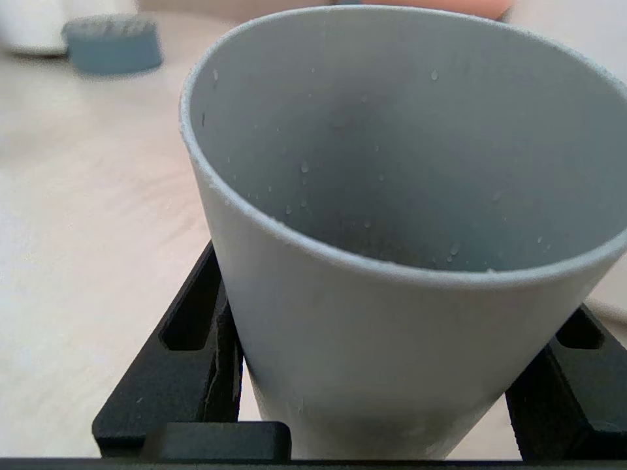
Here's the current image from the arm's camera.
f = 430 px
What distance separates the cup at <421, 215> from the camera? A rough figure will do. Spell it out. twelve centimetres
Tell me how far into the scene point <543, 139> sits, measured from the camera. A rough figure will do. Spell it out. nine centimetres
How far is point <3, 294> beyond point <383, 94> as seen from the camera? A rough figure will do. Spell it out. fourteen centimetres
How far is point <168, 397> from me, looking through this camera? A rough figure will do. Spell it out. eight centimetres
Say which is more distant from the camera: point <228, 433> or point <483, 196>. point <483, 196>
